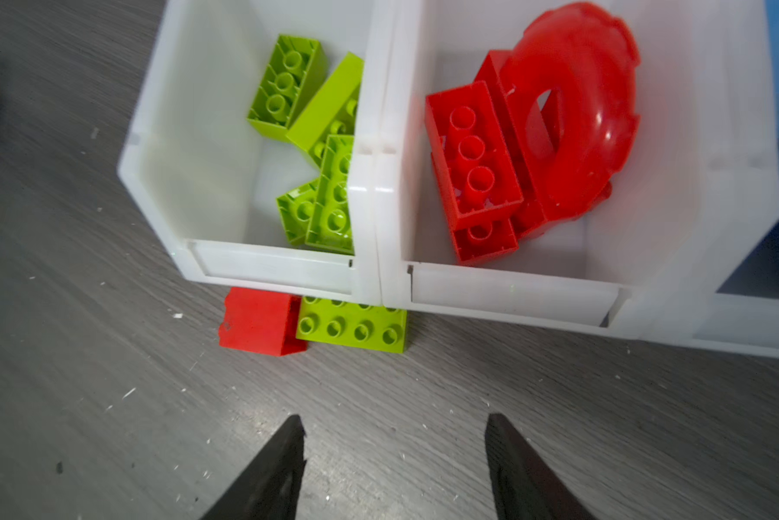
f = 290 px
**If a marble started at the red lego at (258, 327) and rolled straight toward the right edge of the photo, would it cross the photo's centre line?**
yes

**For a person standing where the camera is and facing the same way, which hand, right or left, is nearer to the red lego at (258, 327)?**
left

